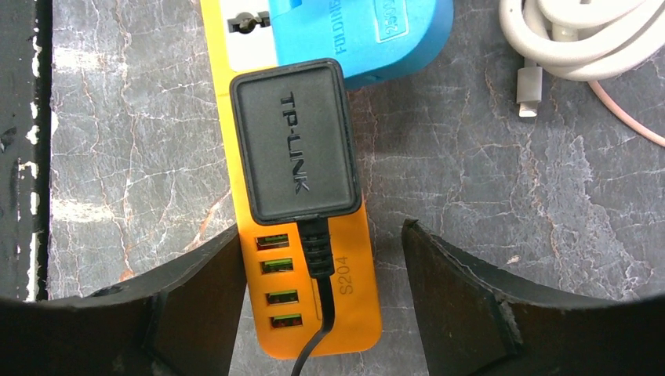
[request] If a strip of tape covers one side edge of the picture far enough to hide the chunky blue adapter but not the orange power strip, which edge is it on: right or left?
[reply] right
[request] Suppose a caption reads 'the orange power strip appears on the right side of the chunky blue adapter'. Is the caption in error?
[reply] yes
